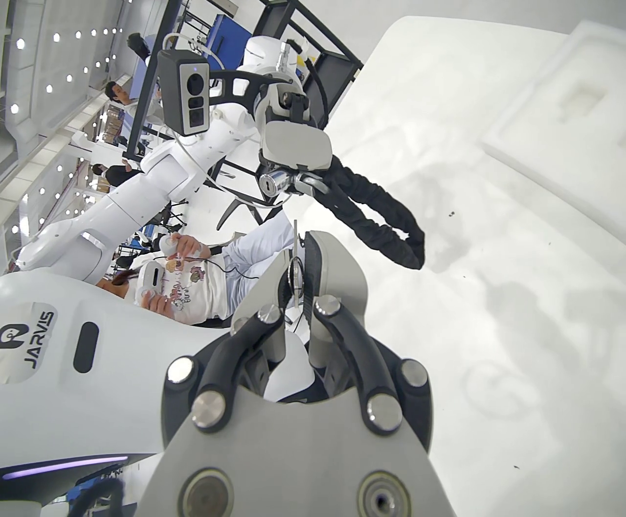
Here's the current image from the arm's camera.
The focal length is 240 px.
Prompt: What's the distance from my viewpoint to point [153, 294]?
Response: approximately 0.82 metres

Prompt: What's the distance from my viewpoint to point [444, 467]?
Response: approximately 0.32 metres

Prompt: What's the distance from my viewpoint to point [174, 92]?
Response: approximately 0.20 metres

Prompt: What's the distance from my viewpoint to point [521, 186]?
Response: approximately 0.32 metres

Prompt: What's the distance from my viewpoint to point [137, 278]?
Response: approximately 0.86 metres

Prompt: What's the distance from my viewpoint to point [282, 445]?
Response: approximately 0.05 metres

